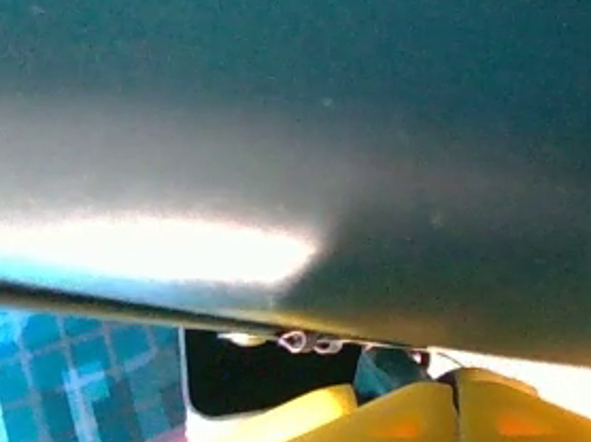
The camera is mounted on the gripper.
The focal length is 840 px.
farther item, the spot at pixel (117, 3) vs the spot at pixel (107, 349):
the spot at pixel (107, 349)
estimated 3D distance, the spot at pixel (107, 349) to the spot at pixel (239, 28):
31.1 inches
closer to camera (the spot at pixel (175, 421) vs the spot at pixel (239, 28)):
the spot at pixel (239, 28)
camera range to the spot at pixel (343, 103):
2.4 inches
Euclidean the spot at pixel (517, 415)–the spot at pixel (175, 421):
30.0 inches
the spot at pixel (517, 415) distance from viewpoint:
3.2 inches
